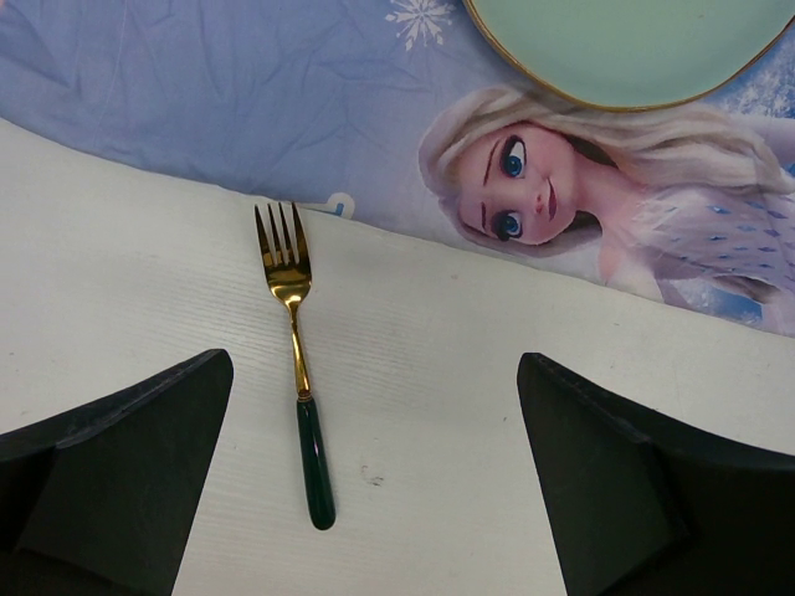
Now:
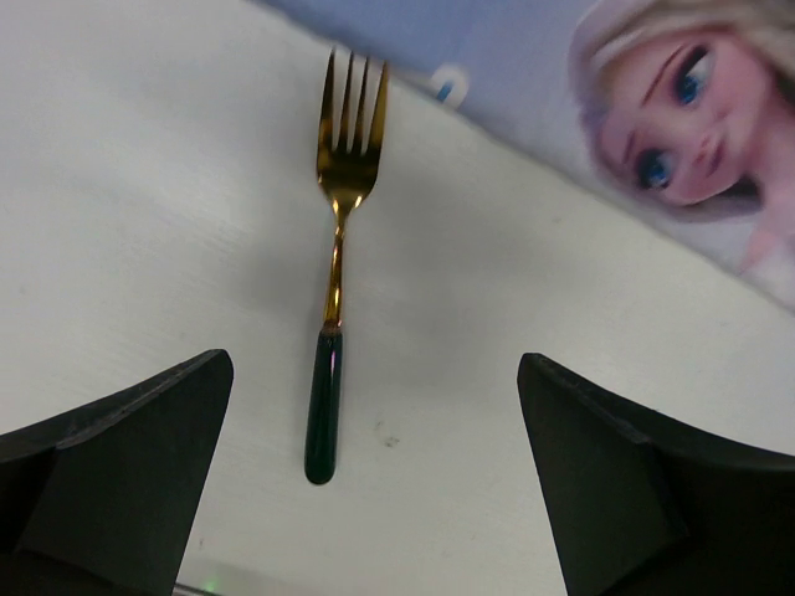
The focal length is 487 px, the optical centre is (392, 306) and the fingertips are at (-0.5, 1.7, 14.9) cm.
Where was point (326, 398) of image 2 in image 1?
[314, 454]
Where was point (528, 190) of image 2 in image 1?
[424, 261]
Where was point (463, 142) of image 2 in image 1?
[365, 239]
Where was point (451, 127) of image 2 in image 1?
[352, 231]
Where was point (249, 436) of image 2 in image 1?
[258, 500]
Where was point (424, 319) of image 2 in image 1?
[376, 373]
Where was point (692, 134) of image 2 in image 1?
[528, 195]
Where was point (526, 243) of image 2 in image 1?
[436, 298]
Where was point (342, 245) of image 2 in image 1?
[298, 331]
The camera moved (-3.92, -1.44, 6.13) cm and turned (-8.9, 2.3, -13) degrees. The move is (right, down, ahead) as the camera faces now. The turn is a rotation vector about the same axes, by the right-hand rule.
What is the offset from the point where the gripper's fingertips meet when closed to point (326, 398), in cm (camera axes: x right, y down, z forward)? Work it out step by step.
In image 1: (314, 454)
Lens distortion: small
With the camera's turn undone = (314, 454) rotated by (8.9, -2.3, 13) degrees = (274, 353)
Disparity in x = 274 - 326 = -52 px
Pixels from centre = 274 - 392 = -118 px
Depth = (focal length * move right - pixels from centre * move ahead) / disparity = (487 * (-3.92) - (-118) * 6.13) / (-52) = (-1909.04 - (-723.34)) / (-52) = -1185.7 / (-52) = 22.8 cm
Right of the camera = (x - centre x) * depth / focal length = (326 - 392) * 22.8 / 487 = -3.1 cm
Down from the camera = (y - centre y) * depth / focal length = (398 - 306) * 22.8 / 487 = 4.3 cm
From the fingertips = (right, down, depth) - fingertips = (-3.1, 4.3, 22.8) - (-0.5, 1.7, 14.9) = (-2.6, 2.6, 7.9) cm
Between the fingers? no
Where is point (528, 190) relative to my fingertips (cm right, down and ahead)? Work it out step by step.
In image 1: (424, 261)
Lens distortion: small
With the camera's turn undone = (424, 261) rotated by (8.9, -2.3, 13) degrees = (423, 190)
Disparity in x = 423 - 528 = -105 px
Pixels from centre = 423 - 392 = 31 px
Depth = (focal length * move right - pixels from centre * move ahead) / disparity = (487 * (-3.92) - 31 * 6.13) / (-105) = (-1909.04 - 190.03) / (-105) = -2099.07 / (-105) = 20.0 cm
Right of the camera = (x - centre x) * depth / focal length = (528 - 392) * 20.0 / 487 = 5.6 cm
Down from the camera = (y - centre y) * depth / focal length = (190 - 306) * 20.0 / 487 = -4.8 cm
From the fingertips = (right, down, depth) - fingertips = (5.6, -4.8, 20.0) - (-0.5, 1.7, 14.9) = (6.1, -6.5, 5.1) cm
Between the fingers? no
